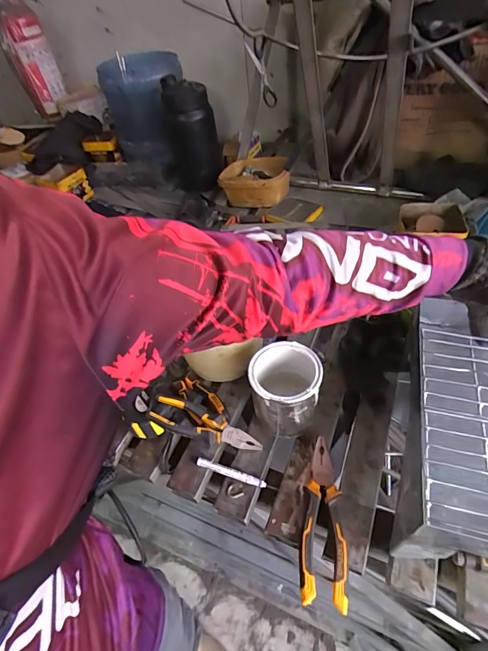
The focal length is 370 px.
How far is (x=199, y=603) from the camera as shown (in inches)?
44.23

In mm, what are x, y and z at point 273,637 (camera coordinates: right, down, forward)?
(85, 903, 1058)

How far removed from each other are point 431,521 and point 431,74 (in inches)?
34.59

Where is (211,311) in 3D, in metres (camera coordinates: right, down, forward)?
(-0.025, -0.011, 0.277)

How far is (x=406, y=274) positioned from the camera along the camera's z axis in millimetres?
362

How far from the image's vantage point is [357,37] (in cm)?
85.6

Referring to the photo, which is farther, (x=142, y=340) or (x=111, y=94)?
(x=111, y=94)

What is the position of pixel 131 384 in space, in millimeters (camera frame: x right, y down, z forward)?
(-82, 42, 264)

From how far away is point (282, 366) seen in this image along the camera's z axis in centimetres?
60.2

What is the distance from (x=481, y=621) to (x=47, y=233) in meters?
0.546

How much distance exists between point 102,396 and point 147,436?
0.343m

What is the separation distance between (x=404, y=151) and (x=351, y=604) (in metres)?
1.202

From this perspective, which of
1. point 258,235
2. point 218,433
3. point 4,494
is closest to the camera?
point 4,494

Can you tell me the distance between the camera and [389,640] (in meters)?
0.990

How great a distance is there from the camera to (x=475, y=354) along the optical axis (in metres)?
0.430

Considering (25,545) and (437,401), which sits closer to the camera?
(25,545)

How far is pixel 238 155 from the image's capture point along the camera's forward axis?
1108mm

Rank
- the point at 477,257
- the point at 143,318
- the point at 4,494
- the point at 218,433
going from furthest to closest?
1. the point at 218,433
2. the point at 477,257
3. the point at 143,318
4. the point at 4,494

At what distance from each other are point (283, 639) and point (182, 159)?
142.3cm

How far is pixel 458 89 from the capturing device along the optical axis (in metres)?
0.811

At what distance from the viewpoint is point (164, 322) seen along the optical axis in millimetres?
264

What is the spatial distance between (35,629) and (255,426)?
0.368 meters
